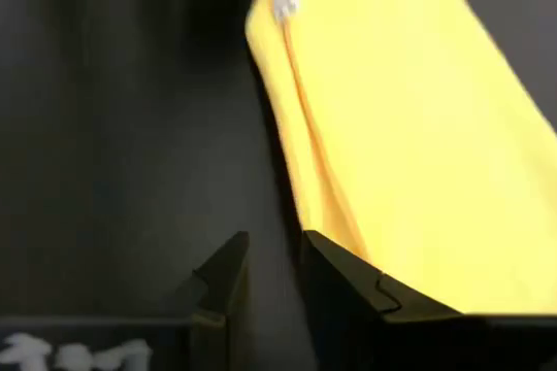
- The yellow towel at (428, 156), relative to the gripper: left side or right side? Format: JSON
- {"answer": "right"}
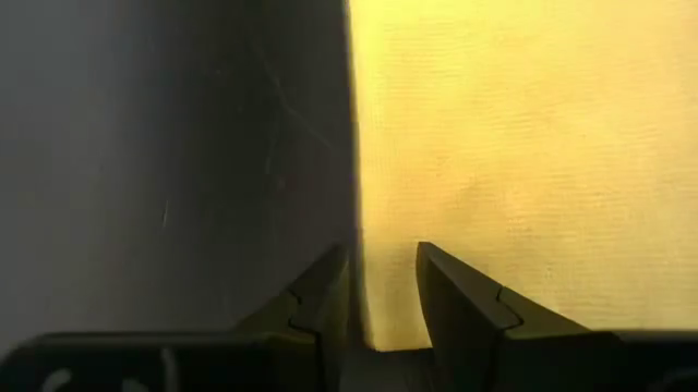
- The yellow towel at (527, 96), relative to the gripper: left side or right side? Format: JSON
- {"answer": "right"}
